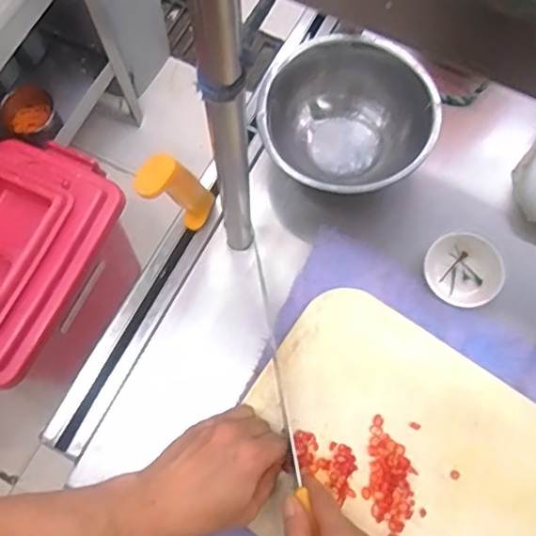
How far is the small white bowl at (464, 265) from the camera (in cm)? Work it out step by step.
Edge pixels: (422, 270), (505, 270)
Real span ~ 7.9 cm
Span in the image = 505 - 422 = 83 px
Focal length ~ 560 px
Distance from the camera = focal length * real span / span in the image = 560 * 7.9 / 83 = 53.3 cm
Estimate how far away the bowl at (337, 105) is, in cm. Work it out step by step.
Edge pixels: (255, 117), (441, 117)
Real span ~ 18.7 cm
Span in the image = 441 - 255 = 186 px
Distance from the camera = focal length * real span / span in the image = 560 * 18.7 / 186 = 56.3 cm
